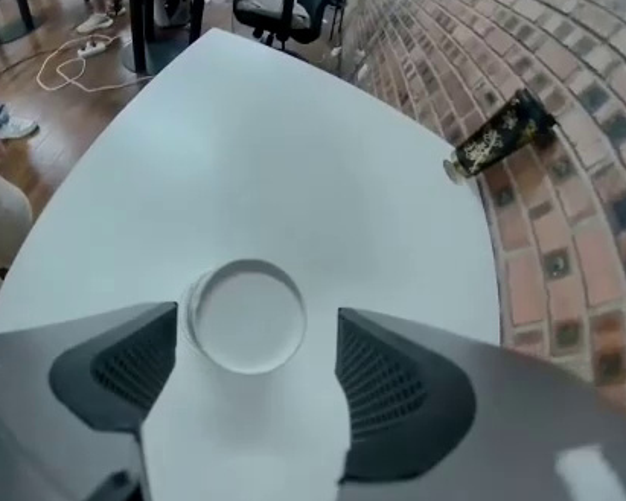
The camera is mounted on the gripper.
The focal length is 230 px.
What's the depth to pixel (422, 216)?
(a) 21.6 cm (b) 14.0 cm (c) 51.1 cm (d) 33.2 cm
d

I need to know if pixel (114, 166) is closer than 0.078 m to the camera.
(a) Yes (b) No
b

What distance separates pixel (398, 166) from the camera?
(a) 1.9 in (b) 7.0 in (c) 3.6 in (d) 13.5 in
d

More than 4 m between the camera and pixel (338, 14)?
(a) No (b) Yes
a

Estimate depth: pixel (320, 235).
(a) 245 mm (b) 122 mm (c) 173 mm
a

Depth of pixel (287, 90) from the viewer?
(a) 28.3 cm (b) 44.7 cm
a

